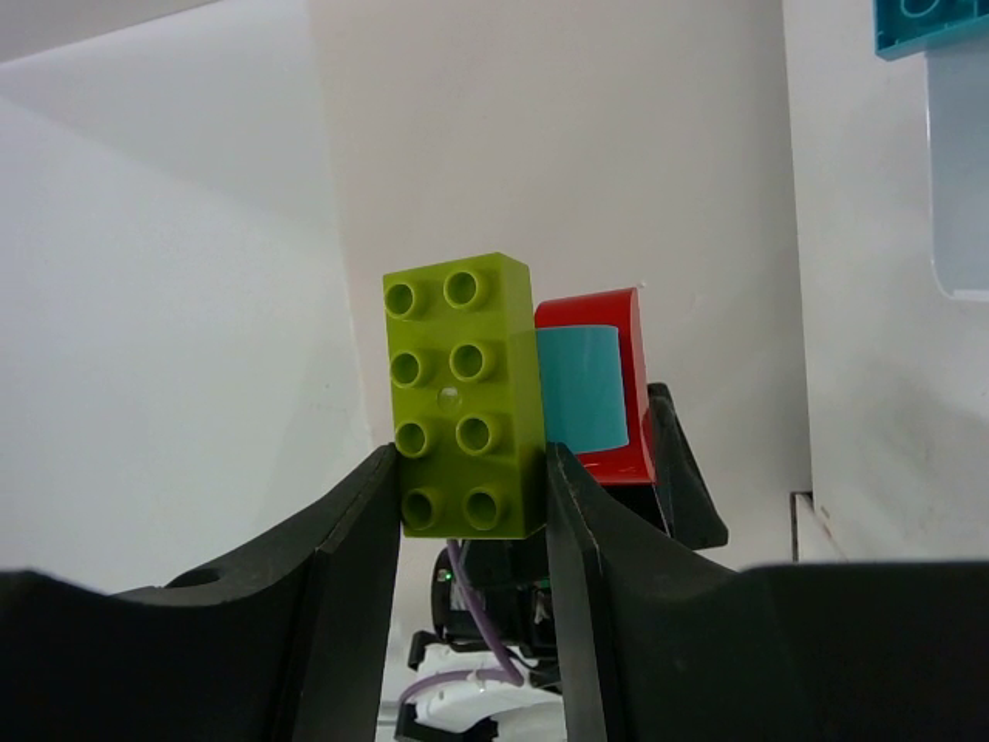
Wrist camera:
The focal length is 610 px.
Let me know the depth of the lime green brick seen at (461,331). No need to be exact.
5 inches.
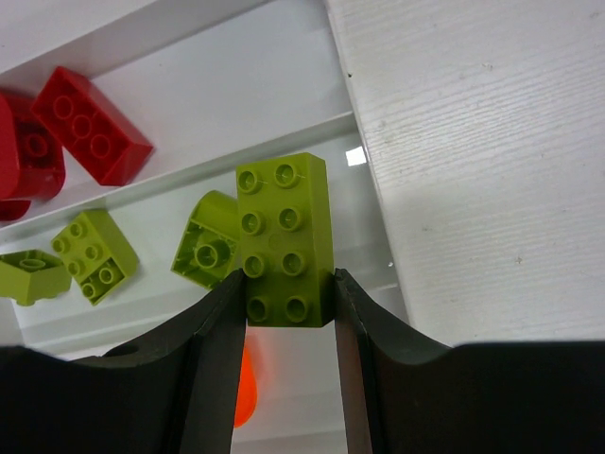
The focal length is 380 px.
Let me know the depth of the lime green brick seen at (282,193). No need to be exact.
5 inches.
